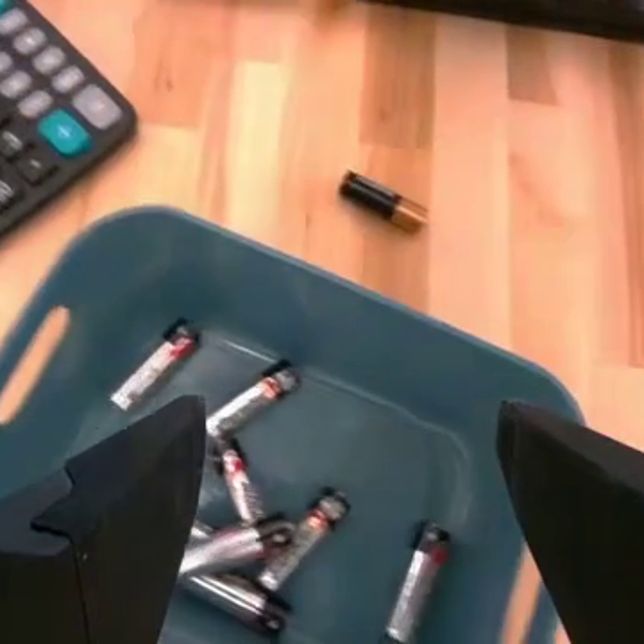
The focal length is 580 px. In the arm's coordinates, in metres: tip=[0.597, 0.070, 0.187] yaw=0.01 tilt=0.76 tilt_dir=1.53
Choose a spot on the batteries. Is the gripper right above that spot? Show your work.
Batteries: pixel (254, 519)
Going straight down, the gripper lands at: (315, 513)
Error right in the picture ≈ -0.026 m
Error up in the picture ≈ -0.003 m
Picture right, in the arm's axes = (cos(yaw), sin(yaw)) = (cos(0.01), sin(0.01)) = (1.000, 0.010)
Picture up, in the arm's axes = (-sin(yaw), cos(yaw)) = (-0.010, 1.000)
Move = error right × picture right + error up × picture up = -0.026 × (1.000, 0.010) + (-0.003) × (-0.010, 1.000) = (-0.026, -0.003) m
Target = tip + move = (0.597, 0.070) + (-0.026, -0.003) = (0.571, 0.067) m
Distance to move = √((-0.026)² + (-0.003)²) = 0.026 m
Lined up (within 0.02 m)? 0.026 ≥ 0.02, so no
